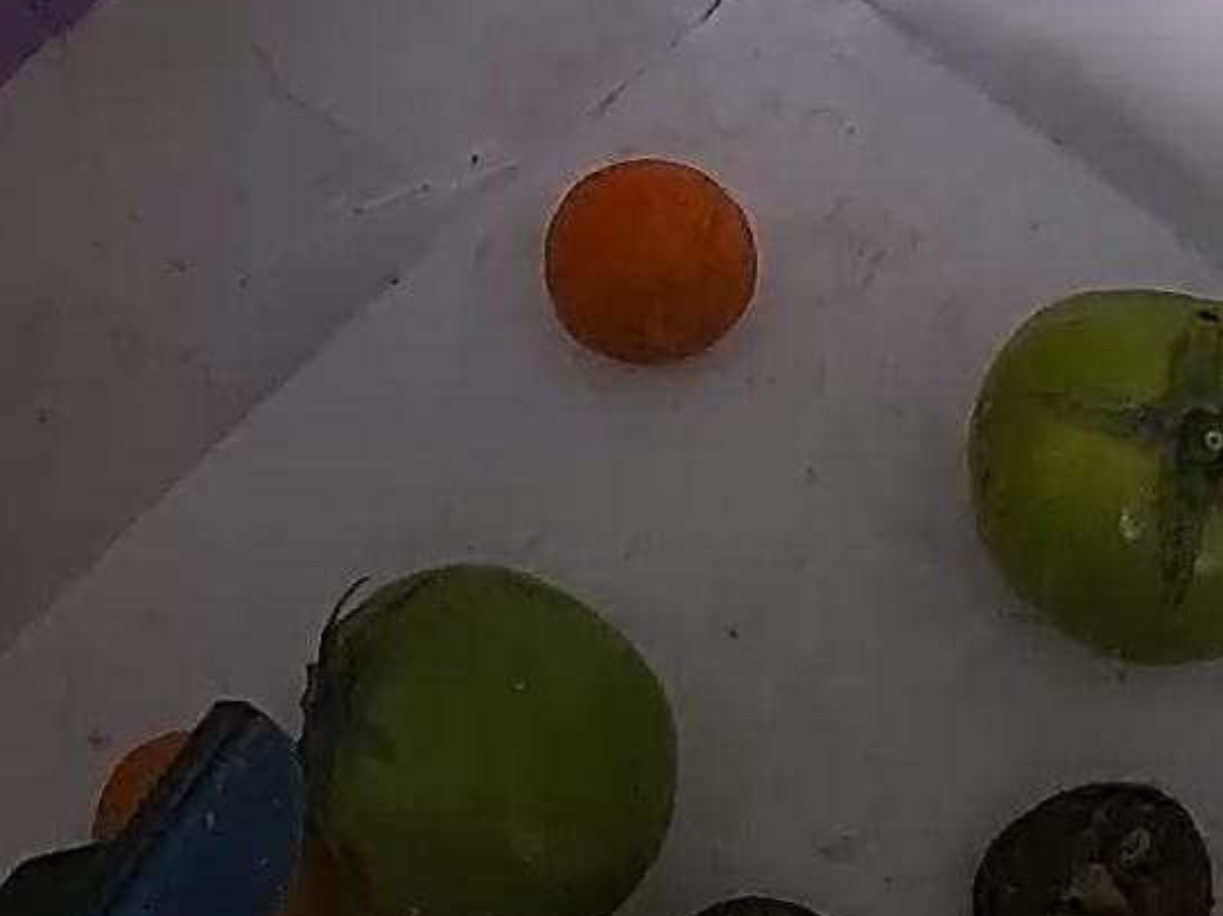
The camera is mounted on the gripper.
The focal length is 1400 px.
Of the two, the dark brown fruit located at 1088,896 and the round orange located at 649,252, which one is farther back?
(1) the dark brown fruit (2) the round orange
2
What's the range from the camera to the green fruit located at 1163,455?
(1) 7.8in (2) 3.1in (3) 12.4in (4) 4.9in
1
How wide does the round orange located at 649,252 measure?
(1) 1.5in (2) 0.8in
1
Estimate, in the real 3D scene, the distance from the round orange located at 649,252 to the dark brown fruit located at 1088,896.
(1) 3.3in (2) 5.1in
2
